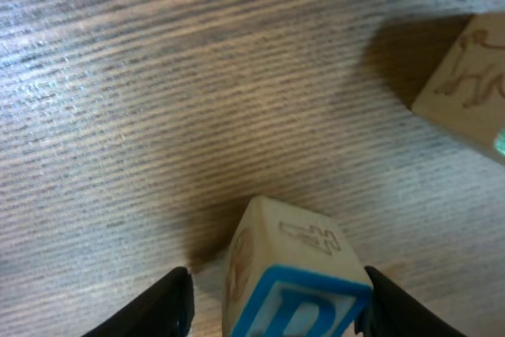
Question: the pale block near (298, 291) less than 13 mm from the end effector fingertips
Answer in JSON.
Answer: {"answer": false}

